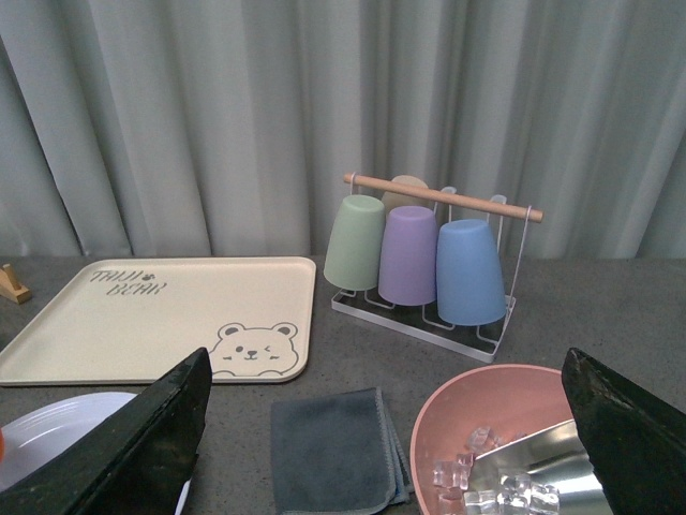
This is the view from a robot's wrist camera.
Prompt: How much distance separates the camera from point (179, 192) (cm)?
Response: roughly 68.3 centimeters

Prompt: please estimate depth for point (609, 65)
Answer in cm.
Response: roughly 59.4 centimeters

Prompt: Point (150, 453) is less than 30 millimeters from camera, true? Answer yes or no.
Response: no

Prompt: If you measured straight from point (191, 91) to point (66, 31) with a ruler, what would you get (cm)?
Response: roughly 17.6 centimeters

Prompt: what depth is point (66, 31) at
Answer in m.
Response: roughly 0.583 meters

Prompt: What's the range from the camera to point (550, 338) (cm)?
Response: roughly 56.4 centimeters

